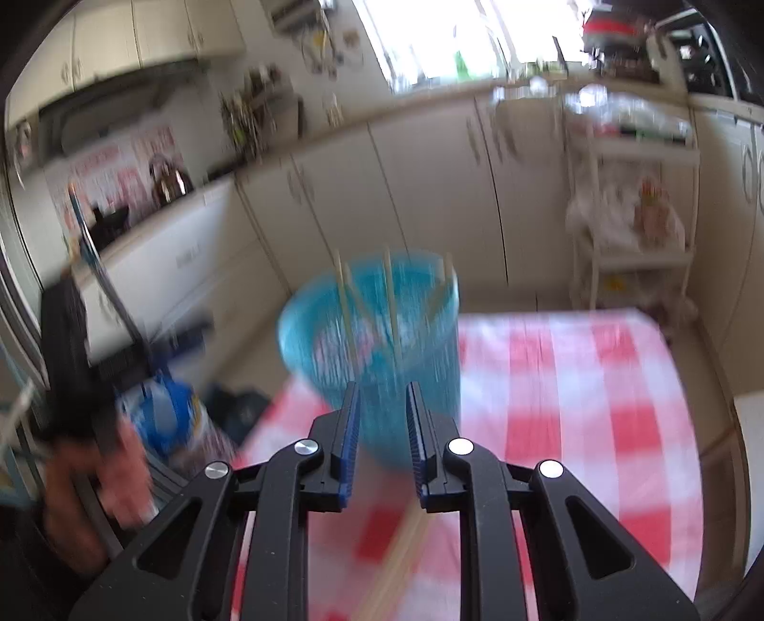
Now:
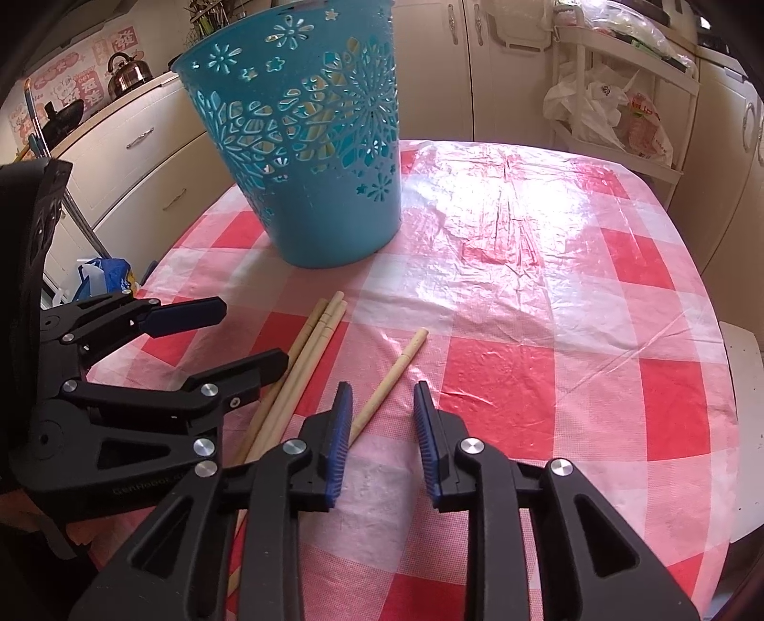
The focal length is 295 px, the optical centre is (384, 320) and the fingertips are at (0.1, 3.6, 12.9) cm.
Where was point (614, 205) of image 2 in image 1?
[624, 372]
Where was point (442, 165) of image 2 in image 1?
[487, 359]
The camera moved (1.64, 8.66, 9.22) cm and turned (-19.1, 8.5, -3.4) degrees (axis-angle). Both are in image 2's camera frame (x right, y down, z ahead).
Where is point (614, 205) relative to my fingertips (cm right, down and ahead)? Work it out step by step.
In image 1: (624, 372)
Lens distortion: too large to triangulate
Estimated depth: about 18.6 cm
Right of the camera: about 20.5 cm
Down from the camera: about -10.2 cm
Offset = (right, down, depth) - fingertips = (20.5, -10.2, 18.6) - (0.1, 3.6, 12.9) = (20.4, -13.8, 5.7) cm
Between the fingers? no
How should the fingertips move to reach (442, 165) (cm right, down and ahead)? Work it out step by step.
In image 1: (487, 359)
Lens distortion: too large to triangulate
Estimated depth: about 25.4 cm
Right of the camera: about 5.7 cm
Down from the camera: about -15.0 cm
Offset = (right, down, depth) - fingertips = (5.7, -15.0, 25.4) - (0.1, 3.6, 12.9) = (5.6, -18.6, 12.5) cm
Between the fingers? no
